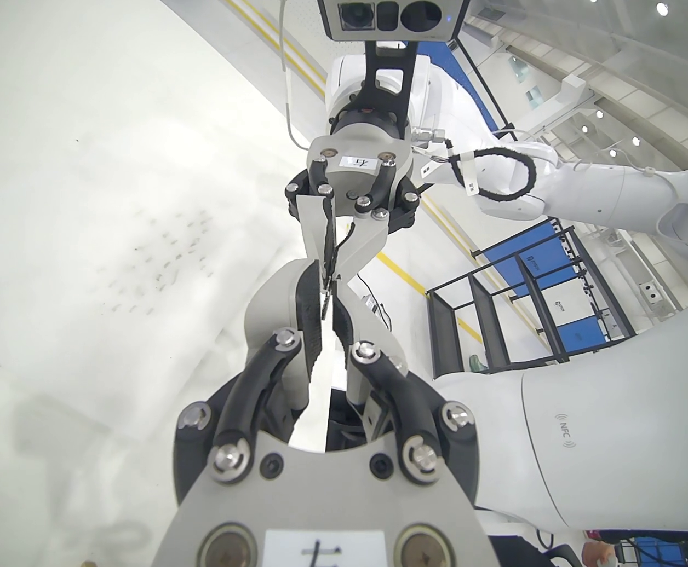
the point at (177, 58) distance to camera: 14.2 inches.
true distance the point at (441, 332) to the point at (460, 304): 35.8 inches.
distance from camera to the point at (202, 186): 12.1 inches.
far object the point at (467, 275) vs the point at (460, 304): The point at (460, 304).
the point at (441, 332) depth estimate: 87.9 inches.
the point at (230, 174) vs the point at (233, 270) closest: The point at (233, 270).
